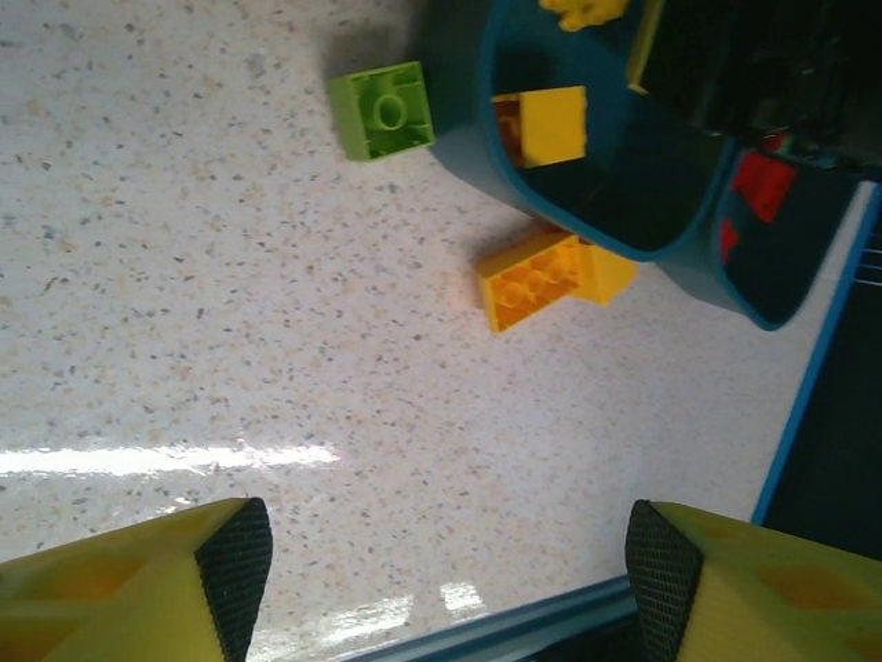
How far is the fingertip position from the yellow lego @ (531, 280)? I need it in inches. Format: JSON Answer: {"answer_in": 8.1}
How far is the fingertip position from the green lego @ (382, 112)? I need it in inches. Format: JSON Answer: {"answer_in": 6.5}
